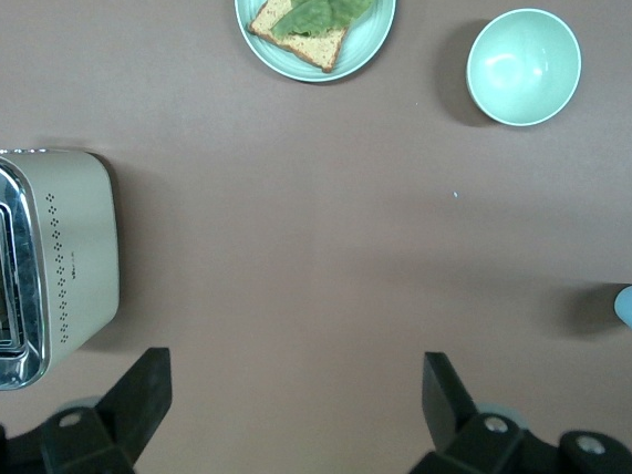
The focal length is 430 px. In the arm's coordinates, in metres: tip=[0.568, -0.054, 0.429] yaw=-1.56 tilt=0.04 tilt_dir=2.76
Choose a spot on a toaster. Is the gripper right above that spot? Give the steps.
Toaster: at (41, 227)
Going straight down, the gripper lands at: (321, 219)
Gap right in the image ≈ -0.281 m
Gap up in the image ≈ 0.019 m
Image right, in the arm's axes = (cos(yaw), sin(yaw)) = (cos(-1.56), sin(-1.56)) = (0.011, -1.000)
Image up, in the arm's axes = (-sin(yaw), cos(yaw)) = (1.000, 0.011)
Move = gap right × image right + gap up × image up = -0.281 × (0.011, -1.000) + 0.019 × (1.000, 0.011) = (0.016, 0.281) m
Target = tip + move = (0.568, -0.054) + (0.016, 0.281) = (0.584, 0.227) m
Distance to move = √(0.016² + 0.281²) = 0.281 m
Lined up (within 0.02 m)? 0.281 ≥ 0.02, so no
